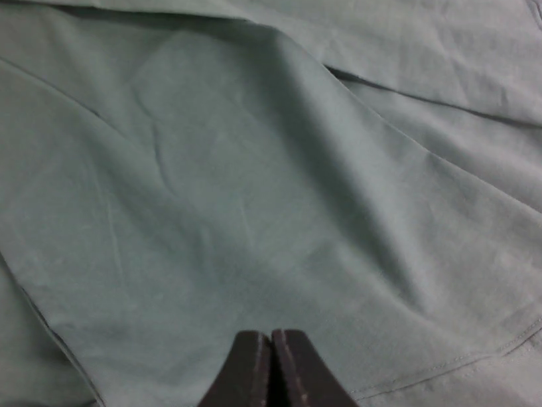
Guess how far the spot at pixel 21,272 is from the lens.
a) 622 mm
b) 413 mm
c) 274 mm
c
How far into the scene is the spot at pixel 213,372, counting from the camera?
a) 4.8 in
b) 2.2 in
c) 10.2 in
c
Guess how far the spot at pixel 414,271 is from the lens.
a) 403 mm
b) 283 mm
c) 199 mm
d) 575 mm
b
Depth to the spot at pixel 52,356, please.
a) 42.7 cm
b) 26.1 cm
b
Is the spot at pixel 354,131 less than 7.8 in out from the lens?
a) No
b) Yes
a
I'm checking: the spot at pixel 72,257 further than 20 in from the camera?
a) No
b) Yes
a
